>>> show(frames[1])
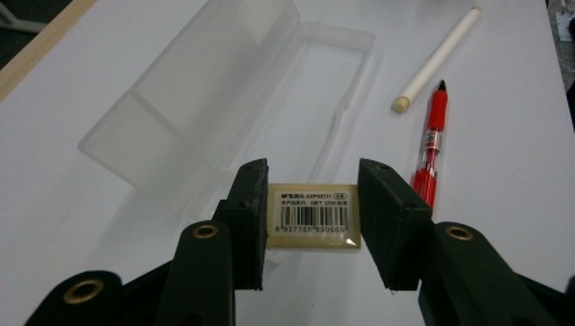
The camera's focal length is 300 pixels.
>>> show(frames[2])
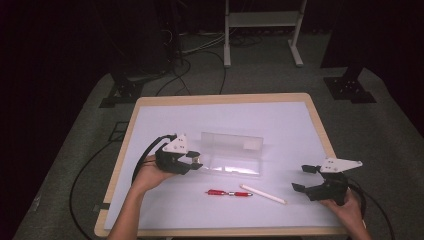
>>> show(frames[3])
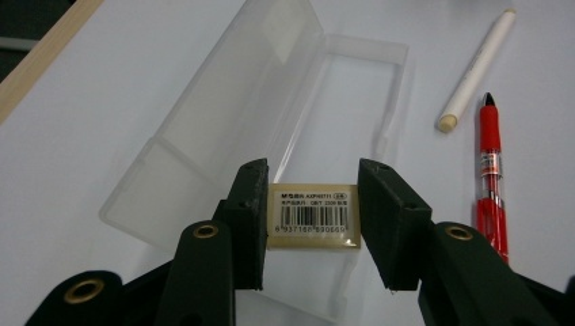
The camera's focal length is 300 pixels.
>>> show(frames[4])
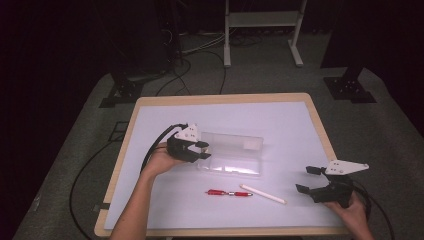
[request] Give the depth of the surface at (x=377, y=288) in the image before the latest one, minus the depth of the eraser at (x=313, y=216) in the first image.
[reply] 8.2 cm
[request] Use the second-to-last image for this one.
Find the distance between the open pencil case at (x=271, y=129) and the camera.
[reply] about 21.7 cm
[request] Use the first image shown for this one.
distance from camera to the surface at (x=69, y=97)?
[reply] about 29.1 cm
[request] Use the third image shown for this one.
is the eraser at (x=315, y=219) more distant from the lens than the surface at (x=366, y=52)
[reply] no
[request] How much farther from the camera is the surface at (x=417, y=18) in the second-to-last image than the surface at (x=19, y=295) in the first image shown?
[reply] 8.1 cm
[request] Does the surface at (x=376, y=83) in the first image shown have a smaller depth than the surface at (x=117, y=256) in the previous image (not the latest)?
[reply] no
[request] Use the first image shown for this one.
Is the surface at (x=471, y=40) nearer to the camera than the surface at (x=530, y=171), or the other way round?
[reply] the surface at (x=530, y=171)
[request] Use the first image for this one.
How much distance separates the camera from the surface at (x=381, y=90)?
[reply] about 25.3 cm
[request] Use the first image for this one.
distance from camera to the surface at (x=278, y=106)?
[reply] about 25.6 cm
